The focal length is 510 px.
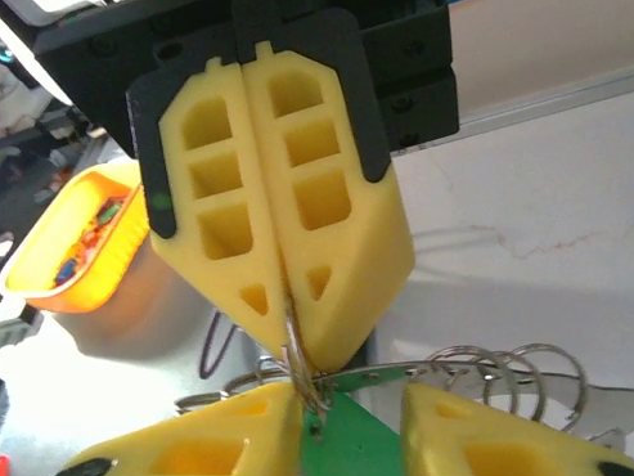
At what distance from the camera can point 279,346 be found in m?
0.09

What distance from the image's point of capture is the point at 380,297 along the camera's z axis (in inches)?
4.04

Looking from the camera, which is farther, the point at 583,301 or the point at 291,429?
the point at 583,301

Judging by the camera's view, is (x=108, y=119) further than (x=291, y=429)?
Yes

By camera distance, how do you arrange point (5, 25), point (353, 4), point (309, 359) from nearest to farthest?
1. point (309, 359)
2. point (353, 4)
3. point (5, 25)

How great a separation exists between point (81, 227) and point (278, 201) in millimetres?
800

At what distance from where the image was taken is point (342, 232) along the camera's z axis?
94mm

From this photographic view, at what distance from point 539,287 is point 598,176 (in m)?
0.15

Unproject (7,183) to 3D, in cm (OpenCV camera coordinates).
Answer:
(-185.0, -32.9, 310.2)

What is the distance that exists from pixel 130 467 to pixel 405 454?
4.1 cm

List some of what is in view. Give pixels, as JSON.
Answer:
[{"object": "keyring", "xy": [297, 360]}, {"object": "green key", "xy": [342, 457]}]

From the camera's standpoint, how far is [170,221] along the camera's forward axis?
101 millimetres

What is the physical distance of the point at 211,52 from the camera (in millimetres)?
113

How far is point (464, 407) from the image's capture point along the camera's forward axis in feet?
0.26

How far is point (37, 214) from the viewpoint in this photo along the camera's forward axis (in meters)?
2.70

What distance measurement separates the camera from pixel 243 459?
0.218 feet

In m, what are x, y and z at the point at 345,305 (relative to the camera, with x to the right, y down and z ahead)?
(0.005, 0.012, 0.093)

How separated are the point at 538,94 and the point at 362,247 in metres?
0.69
